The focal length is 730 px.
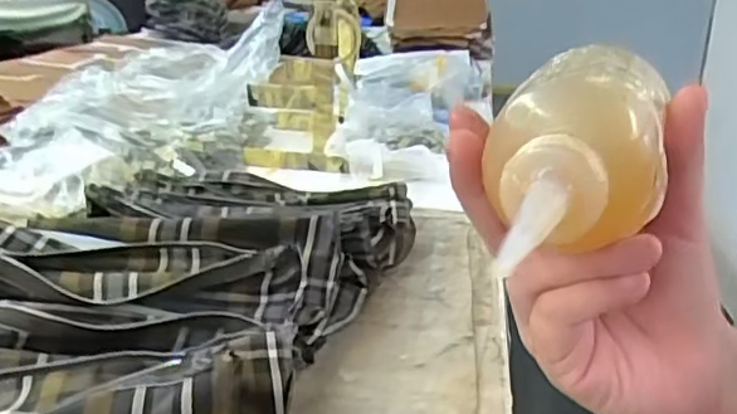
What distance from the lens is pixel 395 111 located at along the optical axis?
1.305 m

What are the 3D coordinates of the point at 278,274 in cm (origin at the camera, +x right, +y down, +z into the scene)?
(-7.4, 5.8, 62.1)

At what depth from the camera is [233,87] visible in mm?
1311

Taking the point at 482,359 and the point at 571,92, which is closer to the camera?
the point at 571,92

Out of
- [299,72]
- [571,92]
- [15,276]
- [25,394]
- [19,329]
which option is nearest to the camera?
[571,92]

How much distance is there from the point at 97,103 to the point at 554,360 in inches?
35.16

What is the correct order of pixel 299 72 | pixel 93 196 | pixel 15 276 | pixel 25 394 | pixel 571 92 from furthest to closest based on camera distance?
pixel 299 72
pixel 93 196
pixel 15 276
pixel 25 394
pixel 571 92

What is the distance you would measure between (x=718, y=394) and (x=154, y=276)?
1.556ft

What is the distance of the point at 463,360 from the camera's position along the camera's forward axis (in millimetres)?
638

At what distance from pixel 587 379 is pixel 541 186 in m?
0.102

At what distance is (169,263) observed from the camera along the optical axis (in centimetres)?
65.8

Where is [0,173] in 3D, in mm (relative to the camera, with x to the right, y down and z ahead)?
(-438, -39, 927)

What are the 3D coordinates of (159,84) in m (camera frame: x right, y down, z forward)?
(-0.304, -0.178, 1.114)

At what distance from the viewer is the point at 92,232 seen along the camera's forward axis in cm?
67.5

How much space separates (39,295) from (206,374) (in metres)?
0.232

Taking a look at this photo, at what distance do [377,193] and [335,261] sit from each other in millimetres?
289

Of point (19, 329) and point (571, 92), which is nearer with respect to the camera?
point (571, 92)

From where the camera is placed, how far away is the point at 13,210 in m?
0.935

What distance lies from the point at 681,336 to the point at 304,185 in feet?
3.155

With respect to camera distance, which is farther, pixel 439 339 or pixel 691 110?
pixel 439 339

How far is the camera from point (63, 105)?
988mm

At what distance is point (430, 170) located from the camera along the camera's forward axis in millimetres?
1173

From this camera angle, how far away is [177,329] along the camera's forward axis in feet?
1.927
